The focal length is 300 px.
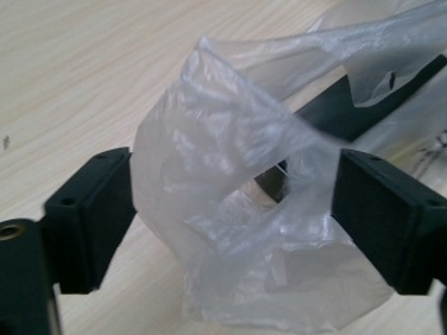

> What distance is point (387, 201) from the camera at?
82 mm
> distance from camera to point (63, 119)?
293 mm
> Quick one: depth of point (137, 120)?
294 mm
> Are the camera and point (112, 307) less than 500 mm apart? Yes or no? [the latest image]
Yes
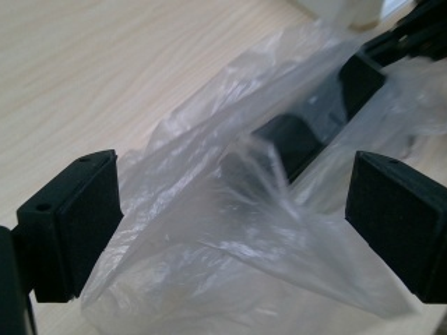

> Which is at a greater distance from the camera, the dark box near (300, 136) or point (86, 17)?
Point (86, 17)
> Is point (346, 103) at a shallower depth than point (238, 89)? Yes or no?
Yes
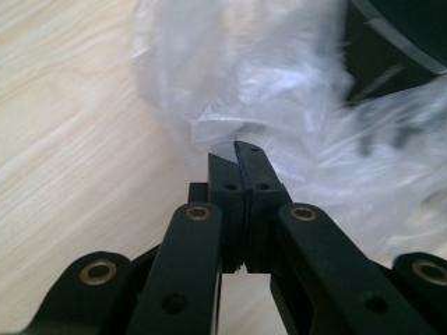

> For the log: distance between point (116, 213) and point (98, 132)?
40 mm
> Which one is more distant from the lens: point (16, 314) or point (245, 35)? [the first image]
Point (245, 35)
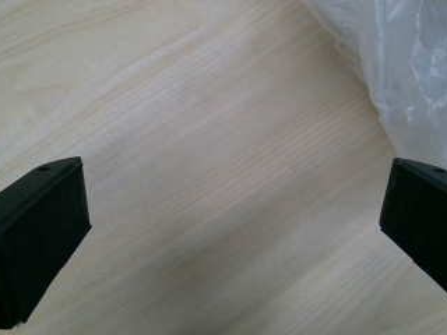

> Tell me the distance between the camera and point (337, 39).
150 mm
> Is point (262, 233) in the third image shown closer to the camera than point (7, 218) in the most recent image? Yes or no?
No
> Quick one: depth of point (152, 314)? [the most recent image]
125 mm
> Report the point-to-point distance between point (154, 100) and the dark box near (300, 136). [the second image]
155 mm
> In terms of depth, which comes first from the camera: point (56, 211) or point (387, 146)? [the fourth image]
Point (56, 211)
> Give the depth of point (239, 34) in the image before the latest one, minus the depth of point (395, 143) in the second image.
-160 mm
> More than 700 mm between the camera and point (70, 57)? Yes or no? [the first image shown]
No
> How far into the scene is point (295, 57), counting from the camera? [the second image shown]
363 mm
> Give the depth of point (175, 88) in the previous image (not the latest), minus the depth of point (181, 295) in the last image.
24 mm
